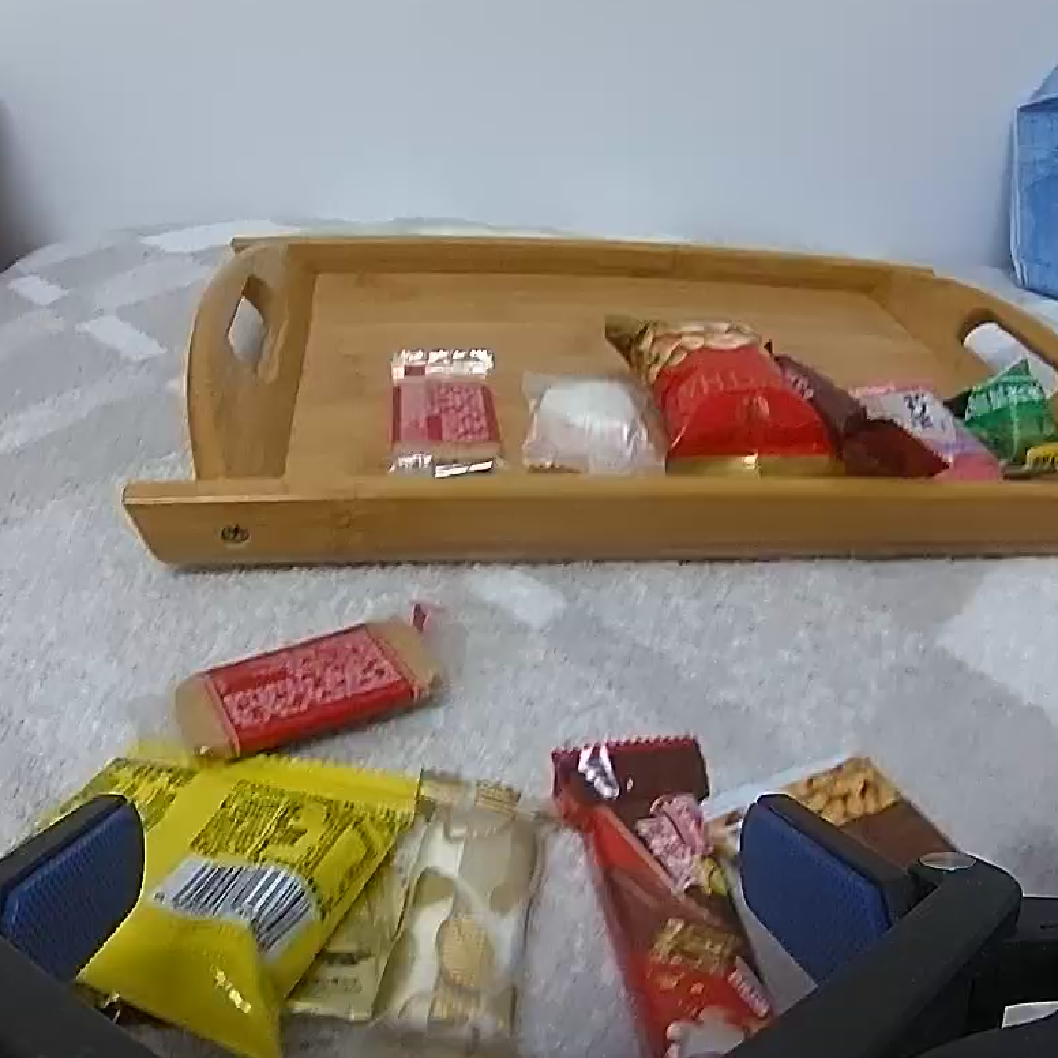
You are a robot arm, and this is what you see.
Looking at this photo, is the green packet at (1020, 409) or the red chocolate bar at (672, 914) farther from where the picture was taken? the green packet
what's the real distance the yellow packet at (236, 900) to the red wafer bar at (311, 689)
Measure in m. 0.073m
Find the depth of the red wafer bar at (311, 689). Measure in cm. 24.8cm
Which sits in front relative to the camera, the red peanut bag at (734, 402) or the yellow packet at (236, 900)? the yellow packet
